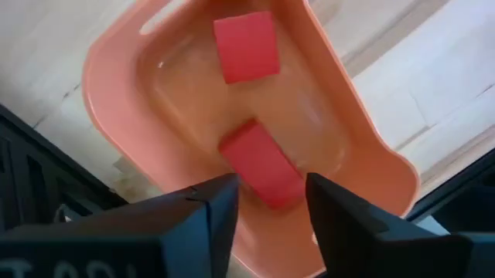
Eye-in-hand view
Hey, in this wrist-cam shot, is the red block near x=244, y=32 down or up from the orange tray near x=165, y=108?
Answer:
Up.
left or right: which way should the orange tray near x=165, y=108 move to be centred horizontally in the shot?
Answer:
Right.
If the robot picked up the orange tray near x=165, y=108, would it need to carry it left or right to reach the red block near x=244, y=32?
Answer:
Right.
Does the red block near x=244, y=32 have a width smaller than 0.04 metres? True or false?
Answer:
True.
